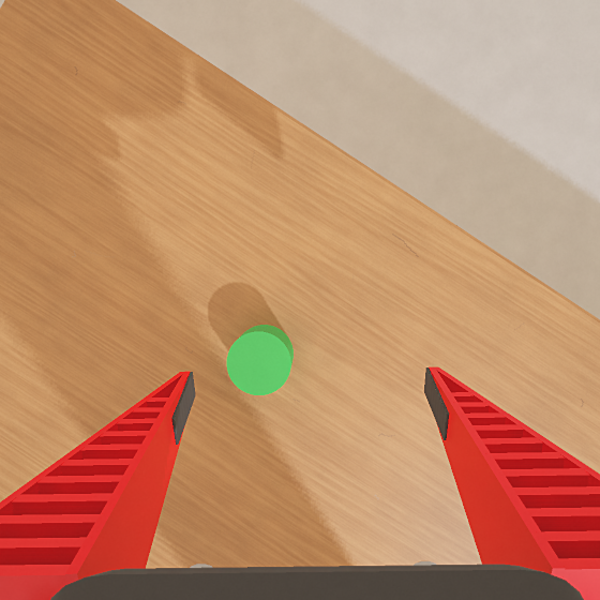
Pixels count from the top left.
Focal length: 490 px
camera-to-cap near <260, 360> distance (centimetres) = 25
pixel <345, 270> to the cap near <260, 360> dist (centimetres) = 7
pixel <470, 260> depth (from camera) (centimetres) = 27
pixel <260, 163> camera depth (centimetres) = 27
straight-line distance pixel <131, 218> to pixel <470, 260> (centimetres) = 19
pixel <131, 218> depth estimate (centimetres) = 28
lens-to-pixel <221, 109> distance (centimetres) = 27
